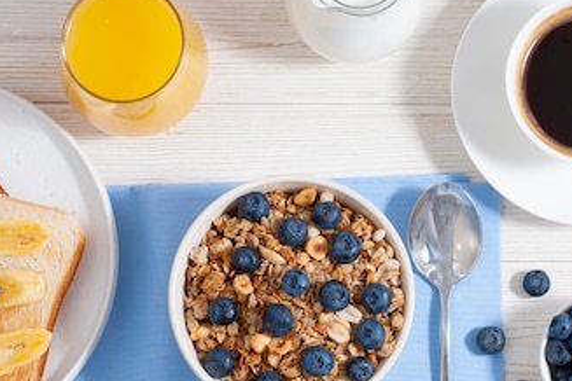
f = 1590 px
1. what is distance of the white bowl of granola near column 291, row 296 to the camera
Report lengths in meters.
0.855 m
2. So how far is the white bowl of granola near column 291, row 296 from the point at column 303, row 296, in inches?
0.4 in
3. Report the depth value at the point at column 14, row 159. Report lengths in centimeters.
90.0 cm
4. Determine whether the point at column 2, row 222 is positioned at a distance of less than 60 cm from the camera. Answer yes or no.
no
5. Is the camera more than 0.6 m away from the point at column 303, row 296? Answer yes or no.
yes
